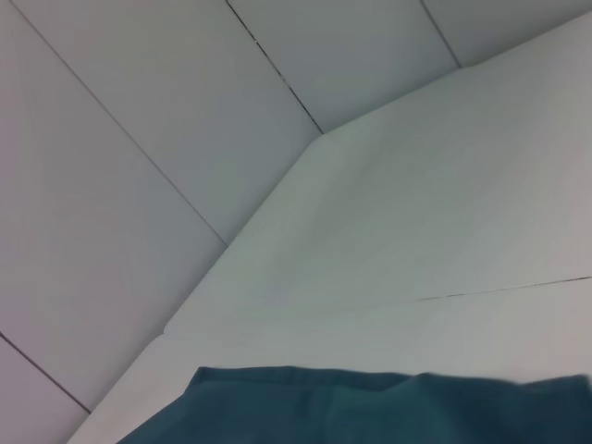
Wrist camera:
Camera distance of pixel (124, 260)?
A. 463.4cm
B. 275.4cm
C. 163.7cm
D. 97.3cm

D. 97.3cm

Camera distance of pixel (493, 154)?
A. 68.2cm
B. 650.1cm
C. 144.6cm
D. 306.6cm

A. 68.2cm

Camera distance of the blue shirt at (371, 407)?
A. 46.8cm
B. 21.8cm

A. 46.8cm

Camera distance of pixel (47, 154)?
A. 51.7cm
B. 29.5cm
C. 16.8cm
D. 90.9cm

D. 90.9cm

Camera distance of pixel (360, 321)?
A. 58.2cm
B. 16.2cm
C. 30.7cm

A. 58.2cm

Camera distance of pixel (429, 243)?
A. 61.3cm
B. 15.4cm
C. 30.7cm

A. 61.3cm

